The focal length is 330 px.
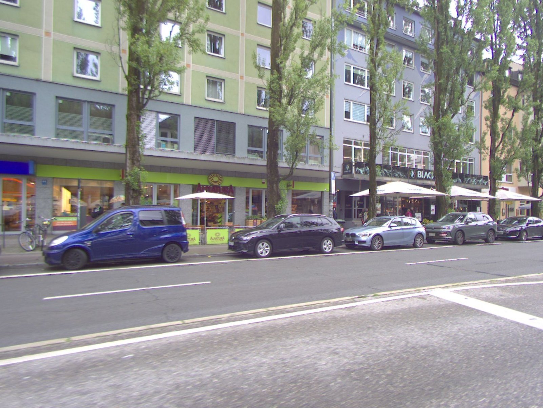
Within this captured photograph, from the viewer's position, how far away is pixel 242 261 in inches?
402

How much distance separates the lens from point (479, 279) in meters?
6.65

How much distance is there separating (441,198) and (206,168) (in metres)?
17.0

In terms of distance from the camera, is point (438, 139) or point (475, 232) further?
point (438, 139)

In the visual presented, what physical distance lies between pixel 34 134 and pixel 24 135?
1950mm

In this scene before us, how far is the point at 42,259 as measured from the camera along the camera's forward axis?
10.1m

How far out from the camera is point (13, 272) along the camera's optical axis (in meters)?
8.27

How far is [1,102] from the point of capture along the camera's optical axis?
1725 centimetres

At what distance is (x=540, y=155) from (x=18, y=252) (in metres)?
39.1

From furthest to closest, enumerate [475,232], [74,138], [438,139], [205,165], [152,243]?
[438,139], [205,165], [74,138], [475,232], [152,243]

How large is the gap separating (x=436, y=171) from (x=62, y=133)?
24.1m

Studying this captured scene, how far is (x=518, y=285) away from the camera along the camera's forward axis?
6.27 meters

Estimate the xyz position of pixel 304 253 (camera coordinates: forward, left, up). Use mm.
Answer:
(11920, -1176, -1702)

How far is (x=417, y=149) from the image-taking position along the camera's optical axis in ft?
107

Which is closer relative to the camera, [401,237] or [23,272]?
[23,272]

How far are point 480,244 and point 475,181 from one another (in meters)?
21.5

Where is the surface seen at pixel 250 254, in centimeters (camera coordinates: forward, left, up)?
(1159, 70, -168)

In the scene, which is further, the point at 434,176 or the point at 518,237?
the point at 434,176

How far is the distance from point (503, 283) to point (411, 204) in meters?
34.4

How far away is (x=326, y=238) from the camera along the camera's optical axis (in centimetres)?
1259

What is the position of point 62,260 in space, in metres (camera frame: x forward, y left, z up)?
(8.89, 5.42, -1.40)

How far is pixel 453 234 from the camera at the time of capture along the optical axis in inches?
647

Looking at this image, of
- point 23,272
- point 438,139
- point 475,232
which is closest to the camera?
point 23,272
